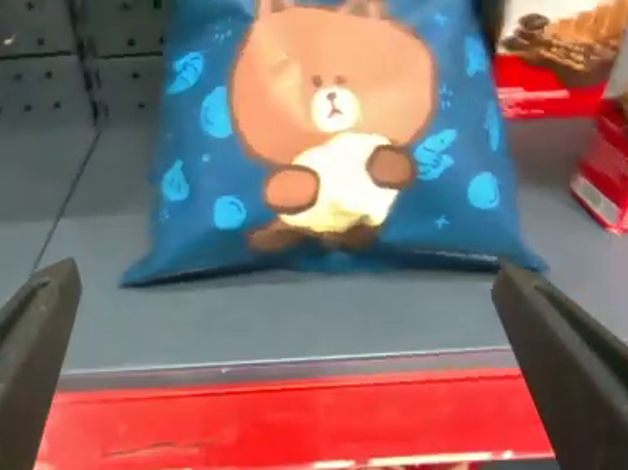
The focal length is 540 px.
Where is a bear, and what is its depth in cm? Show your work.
Pixel: (332, 79)
Endpoints: (234, 125), (428, 125)
Apparent size = 428 − 234 = 194 px
Physical size ≈ 8.2 cm
Depth = focal length × physical size ÷ apparent size = 540 × 8.2 ÷ 194 = 22.8 cm
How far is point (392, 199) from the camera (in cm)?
23.6
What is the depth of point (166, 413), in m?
0.229
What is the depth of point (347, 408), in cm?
22.9
